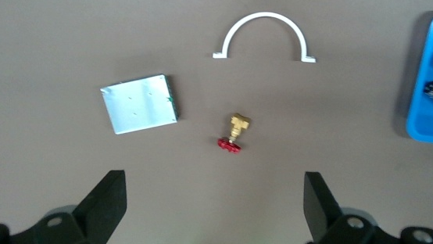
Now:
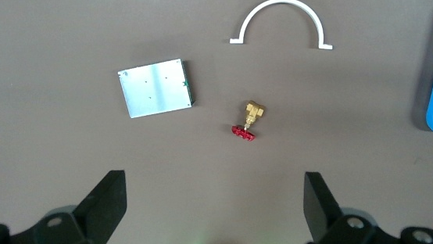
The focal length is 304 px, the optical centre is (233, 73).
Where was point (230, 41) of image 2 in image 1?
[214, 55]
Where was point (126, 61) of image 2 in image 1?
[109, 77]
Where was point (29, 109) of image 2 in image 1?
[11, 127]
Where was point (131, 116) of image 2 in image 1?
[116, 132]
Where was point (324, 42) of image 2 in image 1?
[307, 55]
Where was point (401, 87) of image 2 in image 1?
[382, 97]
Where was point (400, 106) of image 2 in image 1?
[382, 115]
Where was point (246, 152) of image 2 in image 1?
[232, 164]
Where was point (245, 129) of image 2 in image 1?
[231, 142]
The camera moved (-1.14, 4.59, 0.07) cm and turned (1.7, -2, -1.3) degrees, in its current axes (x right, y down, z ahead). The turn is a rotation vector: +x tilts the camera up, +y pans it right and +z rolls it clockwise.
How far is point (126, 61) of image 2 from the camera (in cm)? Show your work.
Match in image 1: (109, 77)
Lens distortion: small
With the camera's turn undone = (109, 77) rotated by (-1.7, 2, 1.3) degrees = (121, 83)
Shift in y = 83 − 61 = 22 px
Pixels from centre = 83 − 73 = 10 px
Depth = (focal length × move down − pixels from centre × move ahead) ÷ shift = (304 × 4.59 − 10 × 0.07) ÷ 22 = (1395.36 − 0.7) ÷ 22 = 1394.66 ÷ 22 = 63.4 cm
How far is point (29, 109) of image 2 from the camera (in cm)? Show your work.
Match in image 1: (11, 127)
Lens distortion: small
With the camera's turn undone = (11, 127) rotated by (-1.7, 2, 1.3) degrees = (25, 130)
Shift in y = 130 − 109 = 21 px
Pixels from centre = 130 − 73 = 57 px
Depth = (focal length × move down − pixels from centre × move ahead) ÷ shift = (304 × 4.59 − 57 × 0.07) ÷ 21 = (1395.36 − 3.99) ÷ 21 = 1391.37 ÷ 21 = 66.3 cm
